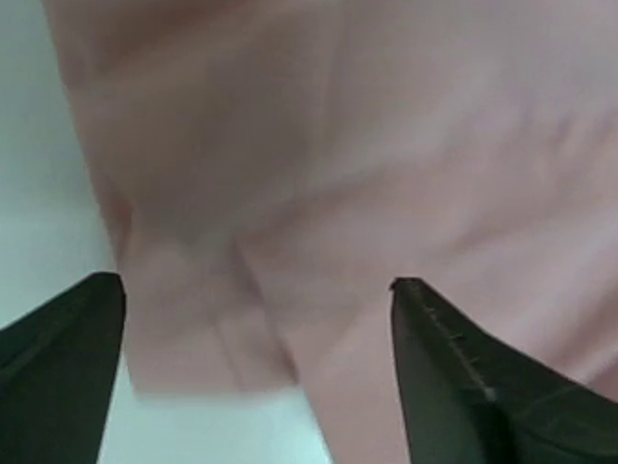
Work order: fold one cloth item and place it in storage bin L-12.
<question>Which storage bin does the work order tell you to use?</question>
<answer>The work order tells me to use storage bin L-12.</answer>
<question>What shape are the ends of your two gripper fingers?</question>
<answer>Tapered with rounded tips</answer>
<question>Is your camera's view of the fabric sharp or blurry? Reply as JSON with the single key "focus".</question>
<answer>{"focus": "blurry"}</answer>
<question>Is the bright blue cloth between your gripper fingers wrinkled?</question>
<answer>The cloth is wrinkled, but it is a dusty pink rather than bright blue.</answer>
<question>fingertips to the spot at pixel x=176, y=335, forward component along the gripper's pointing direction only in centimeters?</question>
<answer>About 3.8 centimeters</answer>
